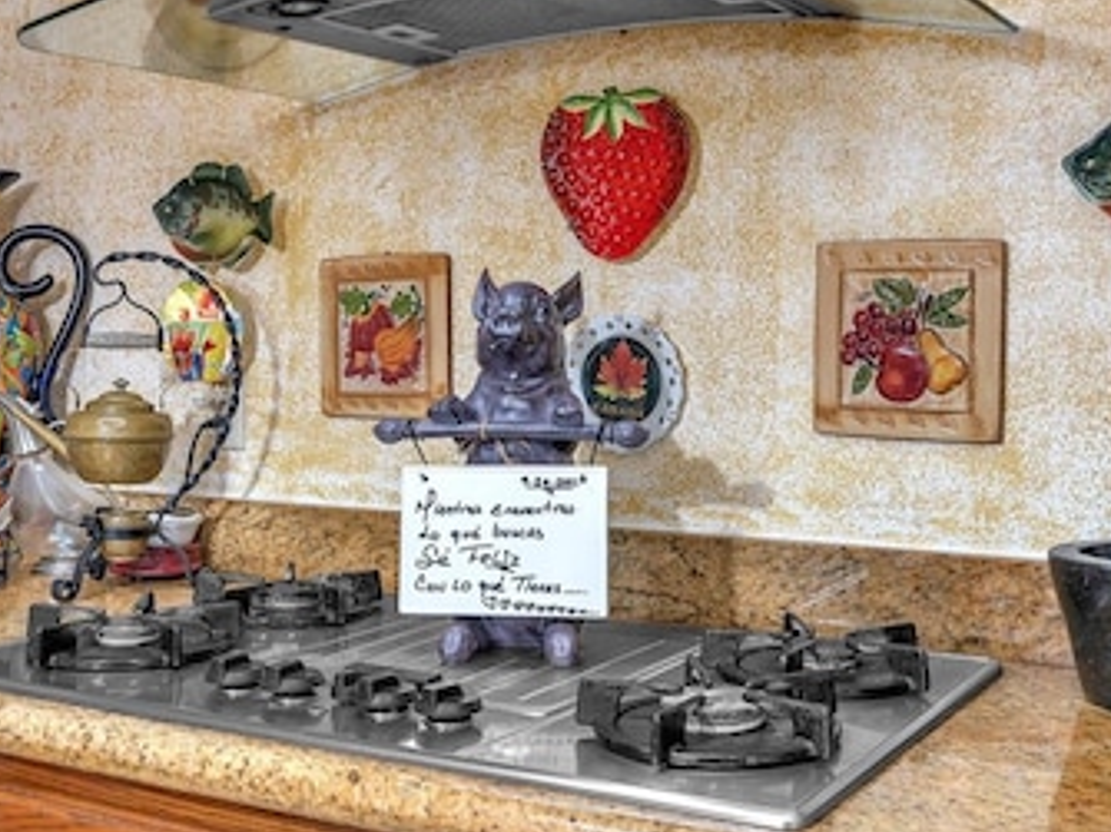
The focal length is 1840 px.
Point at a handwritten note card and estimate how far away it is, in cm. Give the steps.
Pixel: (502, 541)
Opposite edges: (399, 538), (605, 541)
Apparent size = sqrt((605 - 399)^2 + (541 - 538)^2) = 206 px
Physical size ≈ 16.4 cm
Depth = focal length * physical size / apparent size = 1840 * 16.4 / 206 = 146.5 cm
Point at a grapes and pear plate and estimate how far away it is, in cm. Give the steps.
Pixel: (910, 339)
Opposite edges: (900, 435), (923, 240)
Apparent size = sqrt((923 - 900)^2 + (435 - 240)^2) = 196 px
Physical size ≈ 17.0 cm
Depth = focal length * physical size / apparent size = 1840 * 17.0 / 196 = 159.6 cm
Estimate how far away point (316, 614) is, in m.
1.63
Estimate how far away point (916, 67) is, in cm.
160.6
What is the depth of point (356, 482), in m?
1.88
